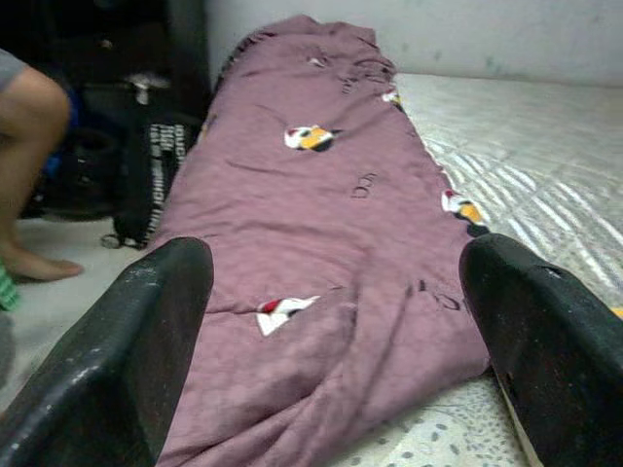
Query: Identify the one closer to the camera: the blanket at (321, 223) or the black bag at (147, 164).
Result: The blanket.
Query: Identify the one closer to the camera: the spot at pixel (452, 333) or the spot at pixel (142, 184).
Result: The spot at pixel (452, 333).
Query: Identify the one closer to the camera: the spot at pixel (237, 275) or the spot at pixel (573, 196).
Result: The spot at pixel (237, 275).
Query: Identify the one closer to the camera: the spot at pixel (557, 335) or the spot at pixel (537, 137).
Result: The spot at pixel (557, 335).
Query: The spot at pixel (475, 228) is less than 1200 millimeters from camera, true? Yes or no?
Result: Yes.
